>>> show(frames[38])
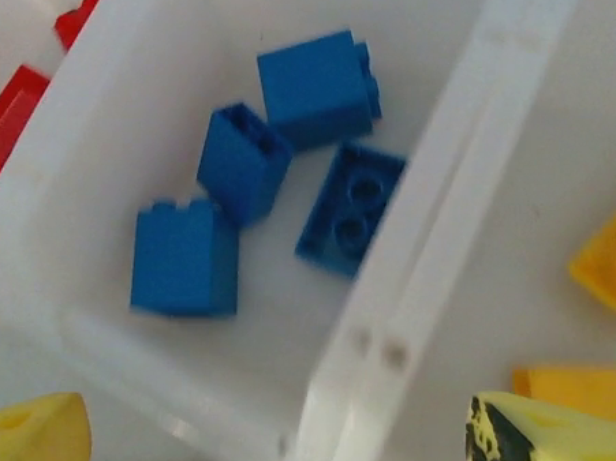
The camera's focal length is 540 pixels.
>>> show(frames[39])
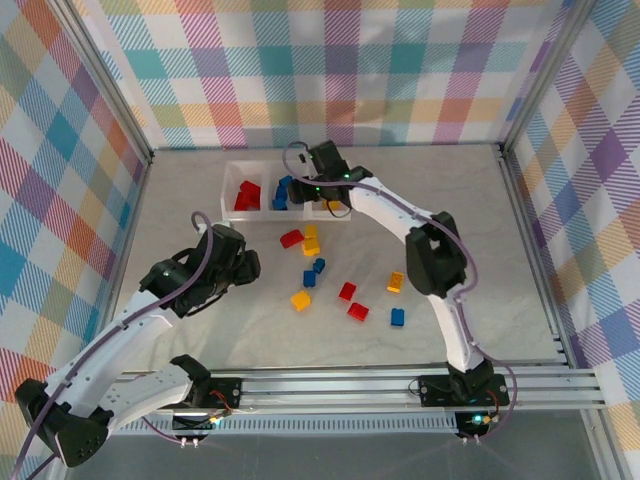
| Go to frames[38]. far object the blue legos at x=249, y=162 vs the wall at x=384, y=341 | The blue legos. |
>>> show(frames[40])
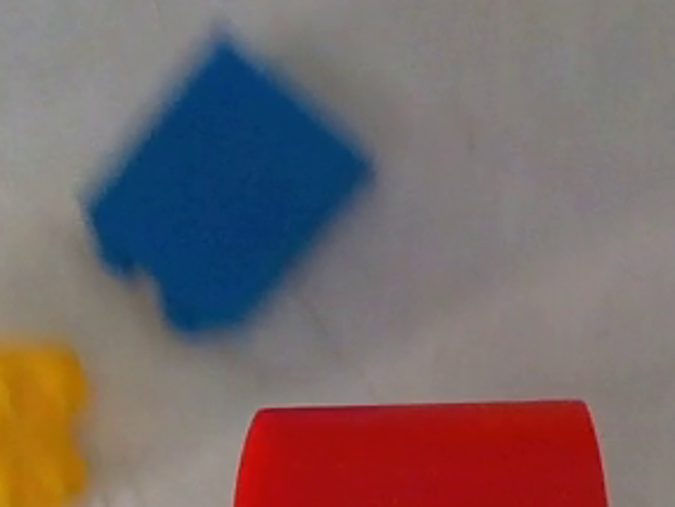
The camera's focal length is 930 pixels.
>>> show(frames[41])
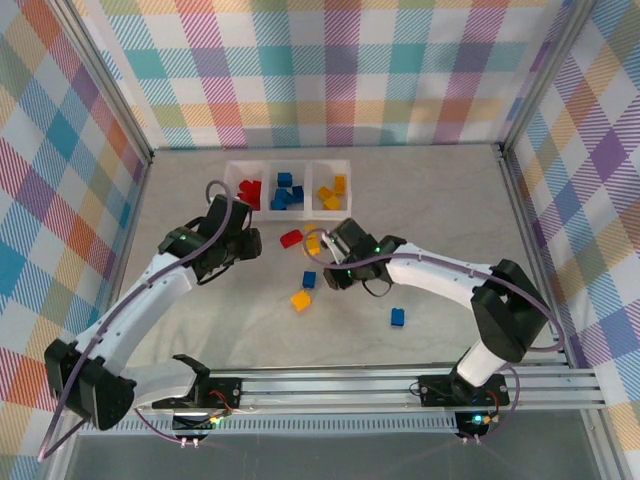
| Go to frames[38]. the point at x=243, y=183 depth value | 20.9cm. |
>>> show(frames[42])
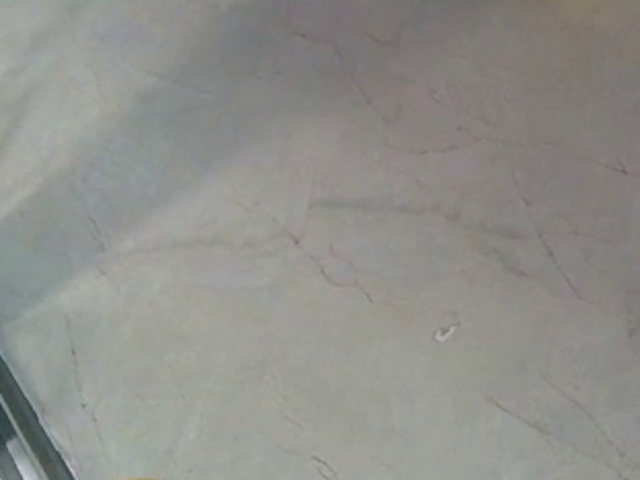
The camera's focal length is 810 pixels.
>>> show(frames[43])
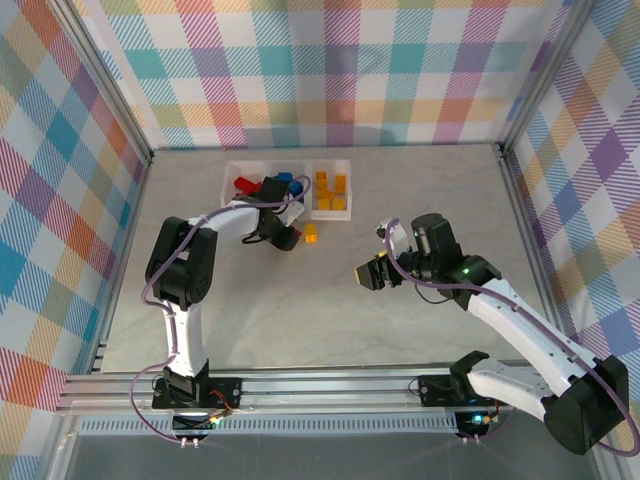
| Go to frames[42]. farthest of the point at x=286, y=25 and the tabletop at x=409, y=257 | The point at x=286, y=25. |
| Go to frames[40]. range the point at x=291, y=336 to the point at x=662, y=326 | 6.3cm. |
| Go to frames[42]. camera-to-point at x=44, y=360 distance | 43.3cm. |
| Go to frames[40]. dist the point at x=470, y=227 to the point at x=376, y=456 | 8.5cm. |
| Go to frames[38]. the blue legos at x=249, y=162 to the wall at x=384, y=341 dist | 9.9cm. |
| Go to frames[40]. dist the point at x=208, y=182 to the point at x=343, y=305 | 3.1cm. |
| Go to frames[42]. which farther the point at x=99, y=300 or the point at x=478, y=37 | The point at x=99, y=300. |
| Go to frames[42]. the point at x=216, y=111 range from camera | 42.8cm. |
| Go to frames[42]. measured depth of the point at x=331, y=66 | 39.4cm. |
